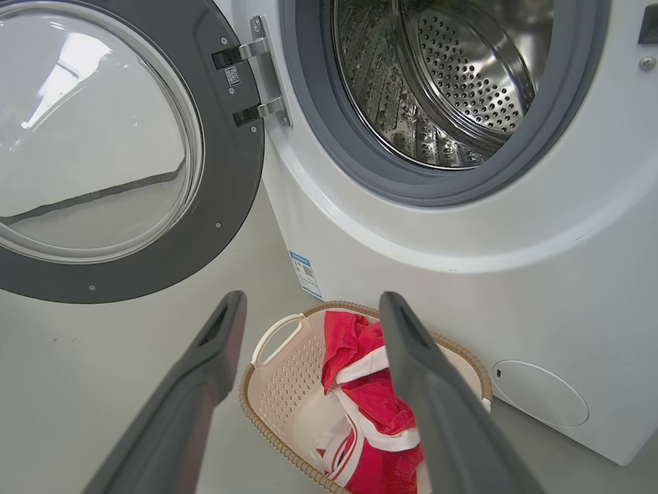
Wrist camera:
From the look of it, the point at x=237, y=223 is 53.5 centimeters from the camera.
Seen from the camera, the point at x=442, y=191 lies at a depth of 38.2 centimeters.
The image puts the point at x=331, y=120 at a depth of 46.7 centimeters.
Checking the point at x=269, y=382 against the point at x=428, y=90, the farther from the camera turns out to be the point at x=428, y=90.
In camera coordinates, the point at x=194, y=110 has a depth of 41.5 centimeters.
